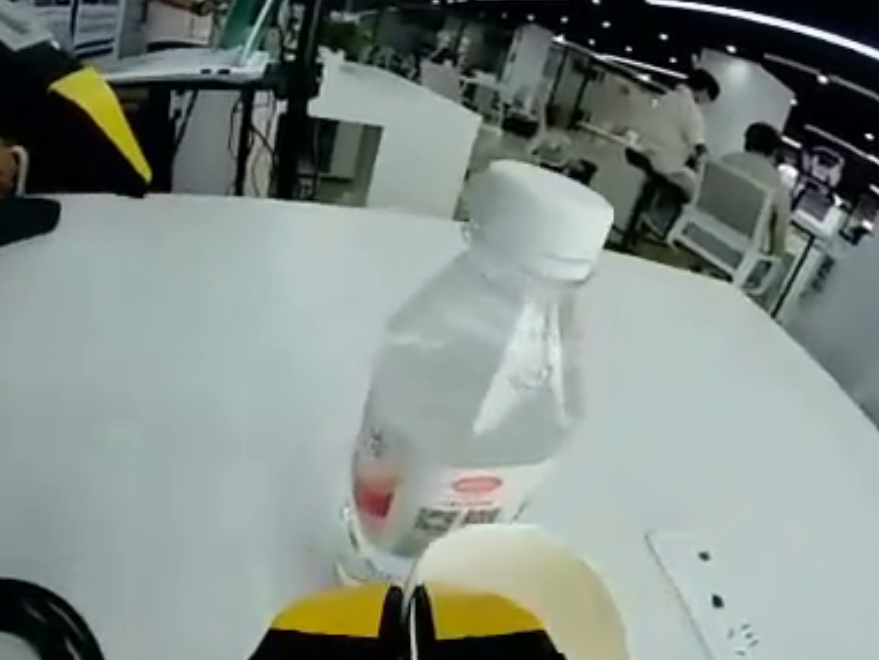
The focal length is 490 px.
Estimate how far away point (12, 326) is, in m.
0.282
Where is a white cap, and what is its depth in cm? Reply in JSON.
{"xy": [531, 213], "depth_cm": 10.6}
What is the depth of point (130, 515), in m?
0.205
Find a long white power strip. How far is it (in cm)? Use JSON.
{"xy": [716, 598], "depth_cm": 22.6}
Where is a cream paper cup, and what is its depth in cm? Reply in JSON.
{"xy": [517, 564], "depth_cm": 13.7}
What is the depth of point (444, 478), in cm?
13.1
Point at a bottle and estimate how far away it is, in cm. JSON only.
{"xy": [476, 386], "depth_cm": 12.5}
